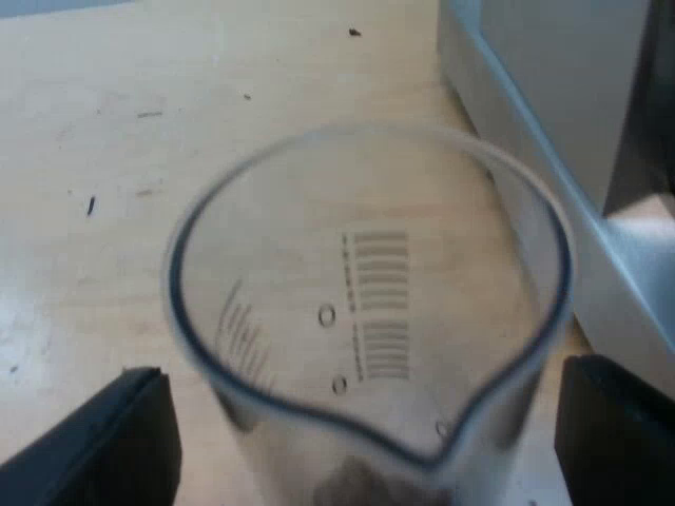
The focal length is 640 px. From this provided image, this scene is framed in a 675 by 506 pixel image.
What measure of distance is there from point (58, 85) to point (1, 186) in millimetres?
84

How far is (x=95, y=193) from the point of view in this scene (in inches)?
10.93

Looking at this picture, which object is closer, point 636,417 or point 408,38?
point 636,417

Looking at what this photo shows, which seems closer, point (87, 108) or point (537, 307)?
point (537, 307)

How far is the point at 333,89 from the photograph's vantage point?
12.76 inches

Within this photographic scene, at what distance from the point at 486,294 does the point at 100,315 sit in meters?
0.136

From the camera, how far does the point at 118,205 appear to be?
27.1 cm

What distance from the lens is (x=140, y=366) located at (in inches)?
8.34

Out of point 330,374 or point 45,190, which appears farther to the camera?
point 45,190

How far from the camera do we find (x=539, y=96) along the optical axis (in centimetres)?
20.5

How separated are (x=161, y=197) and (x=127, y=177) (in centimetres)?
2.4

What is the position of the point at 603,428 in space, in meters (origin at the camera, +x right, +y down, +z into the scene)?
(0.040, 0.025, 0.101)

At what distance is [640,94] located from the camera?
0.508ft

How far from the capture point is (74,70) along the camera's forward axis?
1.164ft

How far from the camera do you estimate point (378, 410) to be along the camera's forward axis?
0.639 feet

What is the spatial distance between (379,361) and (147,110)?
0.636ft

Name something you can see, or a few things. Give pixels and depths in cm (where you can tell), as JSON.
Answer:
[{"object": "espresso machine", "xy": [570, 116], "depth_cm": 18.7}, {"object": "measuring glass", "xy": [369, 306]}, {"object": "wooden table", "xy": [105, 157], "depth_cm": 29.6}]

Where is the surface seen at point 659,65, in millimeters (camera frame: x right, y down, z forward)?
(73, -47, 150)
